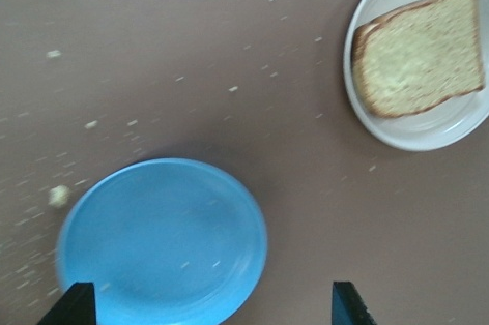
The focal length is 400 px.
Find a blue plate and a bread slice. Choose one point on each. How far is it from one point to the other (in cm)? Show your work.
Blue plate: at (167, 235), depth ≈ 40.5 cm
Bread slice: at (418, 52), depth ≈ 40.3 cm
Difference across the image ≈ 31.3 cm
Depth difference = 40.5 - 40.3 = 0.2 cm
Total distance = √(difference across the image² + depth difference²) = √(31.3² + 0.2²) = 31.3 cm
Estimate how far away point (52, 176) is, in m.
0.37
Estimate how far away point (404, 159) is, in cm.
45.4
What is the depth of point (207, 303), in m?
0.43
